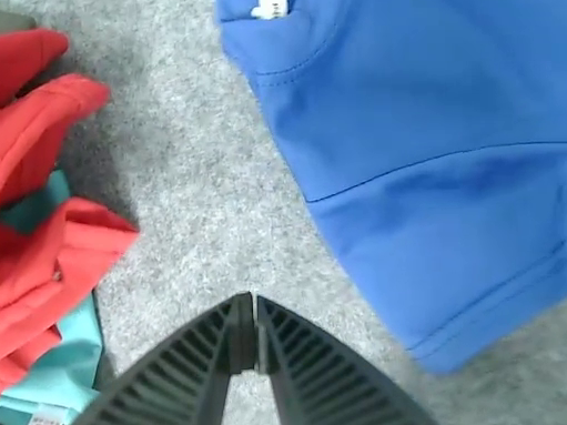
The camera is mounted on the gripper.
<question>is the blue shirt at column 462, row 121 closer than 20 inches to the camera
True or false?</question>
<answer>true</answer>
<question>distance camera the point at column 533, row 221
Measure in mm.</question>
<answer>roughly 221 millimetres</answer>
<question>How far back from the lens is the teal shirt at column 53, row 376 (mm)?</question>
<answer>roughly 227 millimetres</answer>
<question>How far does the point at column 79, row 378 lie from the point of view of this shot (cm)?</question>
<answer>roughly 23.4 centimetres</answer>
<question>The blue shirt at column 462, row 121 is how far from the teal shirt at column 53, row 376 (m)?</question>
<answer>roughly 0.215 metres</answer>
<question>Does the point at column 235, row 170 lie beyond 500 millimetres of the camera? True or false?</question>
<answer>false</answer>
